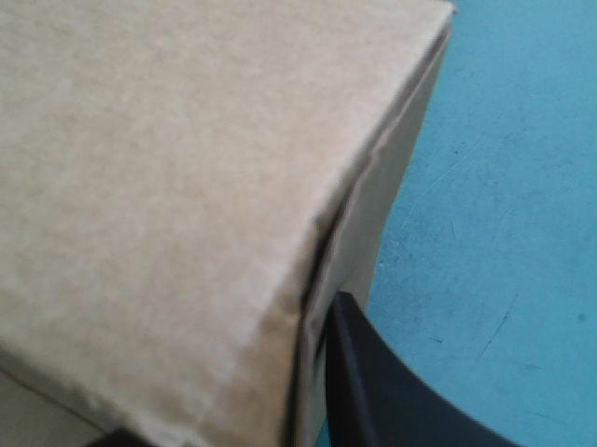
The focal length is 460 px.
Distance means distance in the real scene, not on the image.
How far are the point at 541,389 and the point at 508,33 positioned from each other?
250 mm

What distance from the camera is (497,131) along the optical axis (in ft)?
0.979

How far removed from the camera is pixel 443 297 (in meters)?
0.247

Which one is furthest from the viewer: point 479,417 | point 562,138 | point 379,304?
point 562,138

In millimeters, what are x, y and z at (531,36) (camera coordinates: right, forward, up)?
(171, 339, 120)

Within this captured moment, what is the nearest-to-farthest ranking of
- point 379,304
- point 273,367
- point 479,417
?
point 273,367
point 479,417
point 379,304

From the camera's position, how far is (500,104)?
310 mm

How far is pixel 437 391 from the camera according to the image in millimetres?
224

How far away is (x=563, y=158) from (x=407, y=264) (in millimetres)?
122

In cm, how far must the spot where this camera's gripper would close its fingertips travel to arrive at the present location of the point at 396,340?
13.1

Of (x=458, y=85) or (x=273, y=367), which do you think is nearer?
(x=273, y=367)

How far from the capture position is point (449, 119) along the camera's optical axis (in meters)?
0.307

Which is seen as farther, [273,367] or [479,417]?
[479,417]

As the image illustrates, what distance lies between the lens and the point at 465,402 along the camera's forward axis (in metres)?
0.220

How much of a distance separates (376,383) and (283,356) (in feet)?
0.069

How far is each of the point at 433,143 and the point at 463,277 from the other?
9.1cm

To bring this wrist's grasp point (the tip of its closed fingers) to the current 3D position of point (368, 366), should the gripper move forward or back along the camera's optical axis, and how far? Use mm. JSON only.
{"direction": "back", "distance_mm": 40}

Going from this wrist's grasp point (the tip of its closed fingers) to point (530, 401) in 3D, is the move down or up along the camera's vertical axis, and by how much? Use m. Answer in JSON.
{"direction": "down", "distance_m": 0.062}

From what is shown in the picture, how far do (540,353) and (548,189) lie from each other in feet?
0.322

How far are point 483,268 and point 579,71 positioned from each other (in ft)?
0.556

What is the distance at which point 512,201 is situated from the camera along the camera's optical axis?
273 mm

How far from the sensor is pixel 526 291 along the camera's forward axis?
0.245m

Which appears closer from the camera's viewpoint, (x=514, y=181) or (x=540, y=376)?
(x=540, y=376)

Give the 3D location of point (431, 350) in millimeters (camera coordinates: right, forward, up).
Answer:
(68, 233, -75)

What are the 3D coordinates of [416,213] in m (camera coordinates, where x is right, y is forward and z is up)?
(0.071, 0.273, -0.007)

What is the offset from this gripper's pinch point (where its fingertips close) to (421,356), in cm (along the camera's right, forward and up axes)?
(6.1, 11.0, -4.5)

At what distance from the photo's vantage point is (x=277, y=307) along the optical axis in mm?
94
